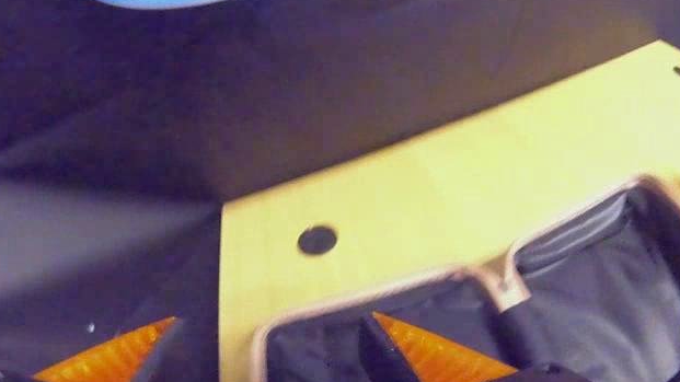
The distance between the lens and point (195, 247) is 44.9 cm.
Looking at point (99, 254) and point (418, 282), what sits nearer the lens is point (418, 282).
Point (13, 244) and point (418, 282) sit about 42.8 cm from each other.
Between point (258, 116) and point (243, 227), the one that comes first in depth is point (258, 116).
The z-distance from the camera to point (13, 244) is 26.6 cm.
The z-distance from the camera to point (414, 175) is 42.4 cm.
